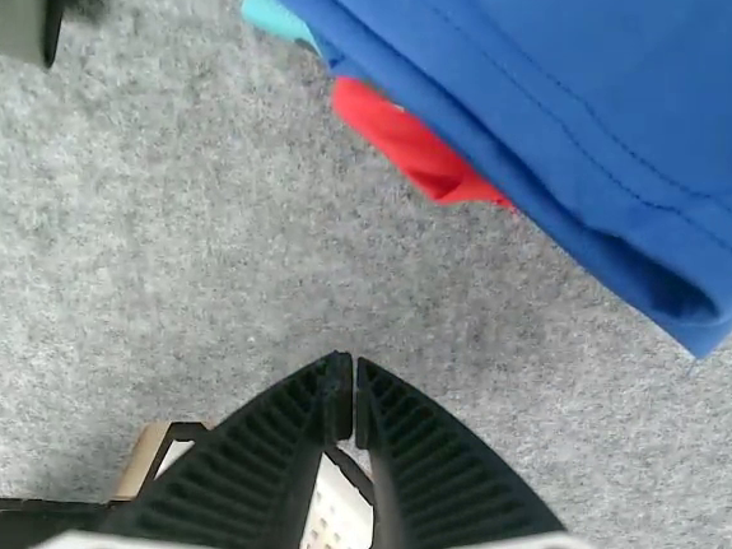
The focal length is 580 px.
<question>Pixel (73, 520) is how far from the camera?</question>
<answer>287mm</answer>
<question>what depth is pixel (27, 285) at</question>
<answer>229mm</answer>
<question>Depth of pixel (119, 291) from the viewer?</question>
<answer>227mm</answer>
